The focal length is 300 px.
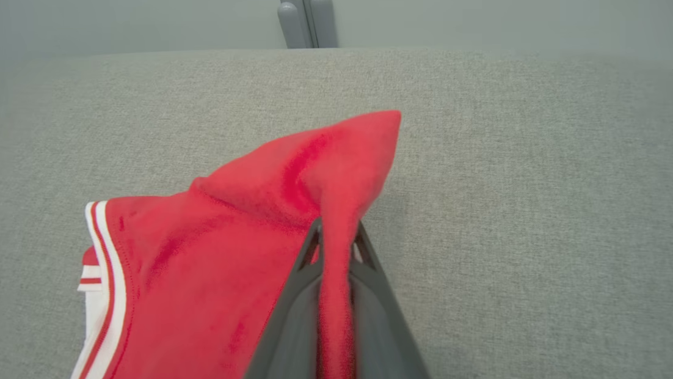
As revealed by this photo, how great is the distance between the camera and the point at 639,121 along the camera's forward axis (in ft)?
0.73

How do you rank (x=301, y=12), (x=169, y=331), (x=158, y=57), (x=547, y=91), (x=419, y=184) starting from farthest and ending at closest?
(x=301, y=12) > (x=158, y=57) > (x=547, y=91) > (x=419, y=184) > (x=169, y=331)

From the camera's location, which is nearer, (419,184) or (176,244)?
(176,244)

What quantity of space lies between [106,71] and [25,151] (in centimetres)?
11.5

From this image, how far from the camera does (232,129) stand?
24.8cm

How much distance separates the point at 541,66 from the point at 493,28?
359mm

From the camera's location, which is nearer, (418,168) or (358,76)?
(418,168)

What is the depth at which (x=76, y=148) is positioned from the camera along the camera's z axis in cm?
25.9

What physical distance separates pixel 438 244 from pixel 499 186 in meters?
0.06

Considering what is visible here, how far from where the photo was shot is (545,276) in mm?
175

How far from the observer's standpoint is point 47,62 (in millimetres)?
347

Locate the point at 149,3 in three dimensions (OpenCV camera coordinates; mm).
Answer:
(-353, -353, 559)

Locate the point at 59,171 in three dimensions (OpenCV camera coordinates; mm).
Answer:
(-240, -16, 248)

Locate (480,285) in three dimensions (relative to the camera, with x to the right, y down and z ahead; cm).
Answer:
(8.4, 5.6, 17.5)

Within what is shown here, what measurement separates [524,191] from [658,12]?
22.06 inches

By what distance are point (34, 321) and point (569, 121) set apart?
40.6 cm

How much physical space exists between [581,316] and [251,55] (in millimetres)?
330

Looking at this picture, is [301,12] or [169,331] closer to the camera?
[169,331]

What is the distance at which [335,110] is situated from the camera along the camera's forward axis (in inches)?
9.78

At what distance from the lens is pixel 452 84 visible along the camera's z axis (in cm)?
25.3

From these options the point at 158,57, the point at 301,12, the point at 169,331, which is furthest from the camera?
the point at 301,12

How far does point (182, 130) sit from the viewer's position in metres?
0.25

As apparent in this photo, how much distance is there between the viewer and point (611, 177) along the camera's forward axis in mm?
201
